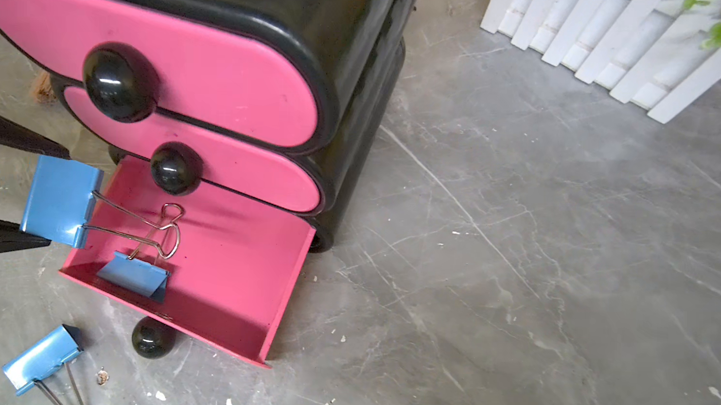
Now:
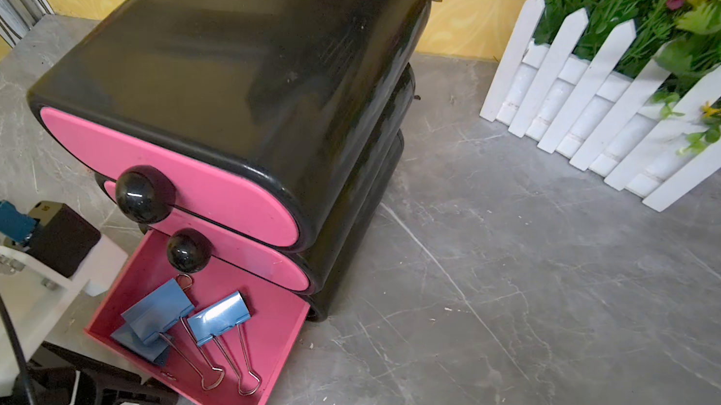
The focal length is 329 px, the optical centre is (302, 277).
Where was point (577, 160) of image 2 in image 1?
[583, 73]
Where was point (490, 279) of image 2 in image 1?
[497, 199]
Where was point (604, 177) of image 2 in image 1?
[610, 89]
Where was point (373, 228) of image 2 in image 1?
[374, 152]
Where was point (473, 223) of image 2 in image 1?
[478, 142]
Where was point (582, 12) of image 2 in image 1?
out of view
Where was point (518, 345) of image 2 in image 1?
[527, 264]
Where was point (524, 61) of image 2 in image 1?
out of view
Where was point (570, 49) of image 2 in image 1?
out of view
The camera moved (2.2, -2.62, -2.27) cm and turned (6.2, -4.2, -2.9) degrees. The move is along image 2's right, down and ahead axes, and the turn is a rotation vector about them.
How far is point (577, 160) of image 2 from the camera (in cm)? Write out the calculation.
In image 1: (583, 73)
Lens distortion: small, but non-square pixels can throw off triangulation
Depth by eye ≈ 34.5 cm
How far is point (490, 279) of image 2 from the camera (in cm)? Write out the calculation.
In image 1: (497, 199)
Lens distortion: small
Corrected for the turn = (497, 199) rotated by (-6.2, 4.2, 2.9) degrees = (530, 244)
Parallax in x = 530 − 490 = 40 px
Pixels from centre = 530 − 302 = 228 px
Depth = (focal length × move right − pixels from centre × move ahead) / parallax = (329 × 2.2 − 228 × (-2.27)) / 40 = (723.8 − (-517.56)) / 40 = 1241.36 / 40 = 31.0 cm
